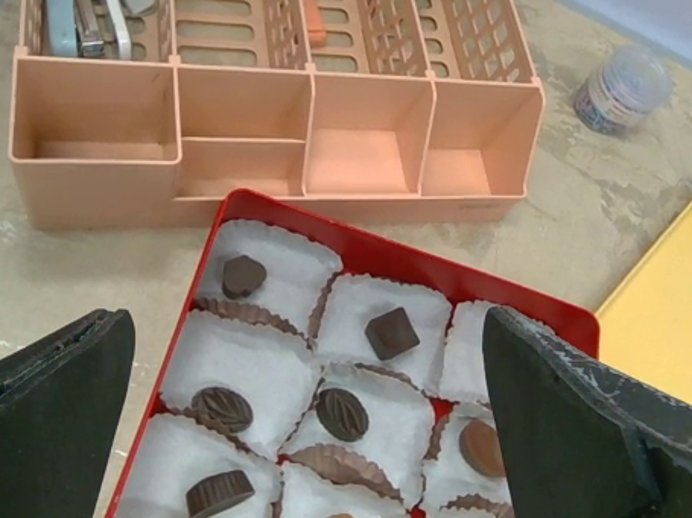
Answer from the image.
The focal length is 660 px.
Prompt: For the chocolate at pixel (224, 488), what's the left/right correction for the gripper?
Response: 5.4 centimetres left.

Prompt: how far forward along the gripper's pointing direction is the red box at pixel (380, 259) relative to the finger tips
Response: 17.4 centimetres.

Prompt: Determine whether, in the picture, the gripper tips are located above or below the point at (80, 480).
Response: Above.

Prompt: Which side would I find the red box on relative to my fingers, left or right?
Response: Right.

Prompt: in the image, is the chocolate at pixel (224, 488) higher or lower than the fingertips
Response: Lower.

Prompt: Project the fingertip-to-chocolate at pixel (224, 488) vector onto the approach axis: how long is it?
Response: 4.4 centimetres.

